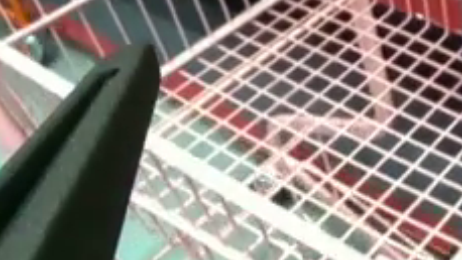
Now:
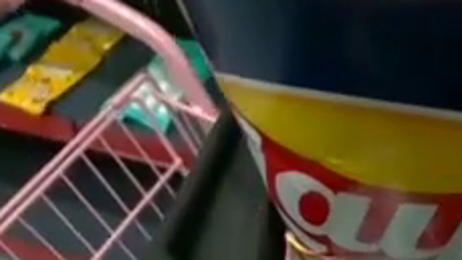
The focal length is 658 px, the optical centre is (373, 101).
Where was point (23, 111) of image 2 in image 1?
out of view
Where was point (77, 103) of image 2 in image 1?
out of view
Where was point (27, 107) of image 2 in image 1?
out of view
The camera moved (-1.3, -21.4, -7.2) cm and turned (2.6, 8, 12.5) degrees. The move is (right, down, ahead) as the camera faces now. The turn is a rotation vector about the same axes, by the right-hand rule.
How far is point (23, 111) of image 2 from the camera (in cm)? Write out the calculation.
In image 1: out of view, so can't triangulate
Depth ≈ 104.1 cm
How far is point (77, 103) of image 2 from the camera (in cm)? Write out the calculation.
In image 1: out of view, so can't triangulate
Depth ≈ 104.0 cm
